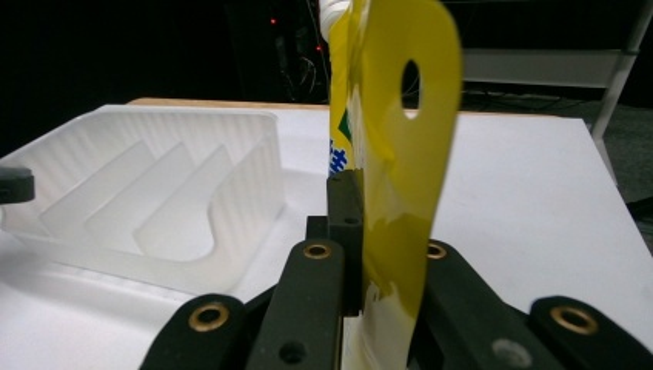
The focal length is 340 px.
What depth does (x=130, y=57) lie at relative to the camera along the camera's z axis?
1362 mm

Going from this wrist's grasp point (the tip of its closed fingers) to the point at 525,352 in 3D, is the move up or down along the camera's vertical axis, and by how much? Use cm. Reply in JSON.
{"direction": "down", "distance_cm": 1.7}

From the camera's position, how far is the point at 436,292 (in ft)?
0.199

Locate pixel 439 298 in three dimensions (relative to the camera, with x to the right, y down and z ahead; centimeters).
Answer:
(2.0, 2.0, 5.9)

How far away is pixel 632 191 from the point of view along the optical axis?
1258 millimetres

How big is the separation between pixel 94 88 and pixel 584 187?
4.917 feet

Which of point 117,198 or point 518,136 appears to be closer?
point 117,198

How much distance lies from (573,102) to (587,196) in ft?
6.177

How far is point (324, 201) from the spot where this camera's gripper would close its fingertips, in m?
0.224

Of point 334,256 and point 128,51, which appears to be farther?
point 128,51

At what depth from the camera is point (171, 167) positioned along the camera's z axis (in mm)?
350

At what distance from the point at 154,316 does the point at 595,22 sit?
179.5cm

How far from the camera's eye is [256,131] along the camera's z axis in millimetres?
322

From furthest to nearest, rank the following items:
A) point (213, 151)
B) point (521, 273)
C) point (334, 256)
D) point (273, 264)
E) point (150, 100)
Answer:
point (150, 100)
point (213, 151)
point (273, 264)
point (521, 273)
point (334, 256)

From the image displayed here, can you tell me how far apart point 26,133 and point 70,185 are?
1.010 metres

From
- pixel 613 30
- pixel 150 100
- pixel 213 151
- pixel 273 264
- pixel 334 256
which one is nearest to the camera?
pixel 334 256

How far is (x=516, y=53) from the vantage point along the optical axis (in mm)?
1474

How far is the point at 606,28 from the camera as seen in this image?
4.344ft

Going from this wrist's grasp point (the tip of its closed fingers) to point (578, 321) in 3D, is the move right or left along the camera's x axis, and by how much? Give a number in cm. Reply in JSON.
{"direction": "right", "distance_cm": 3.5}

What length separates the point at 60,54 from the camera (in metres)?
1.131

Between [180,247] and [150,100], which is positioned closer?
[180,247]

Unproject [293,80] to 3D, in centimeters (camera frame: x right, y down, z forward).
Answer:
(-18.6, -59.5, 192.1)

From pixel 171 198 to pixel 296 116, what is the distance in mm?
269

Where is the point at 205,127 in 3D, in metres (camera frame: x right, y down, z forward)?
(-0.121, -0.058, 0.338)

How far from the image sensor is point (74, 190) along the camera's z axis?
0.998 ft

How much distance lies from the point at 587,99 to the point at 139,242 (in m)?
2.199

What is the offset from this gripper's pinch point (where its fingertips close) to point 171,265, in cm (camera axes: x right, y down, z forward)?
(-11.7, 5.1, 12.3)
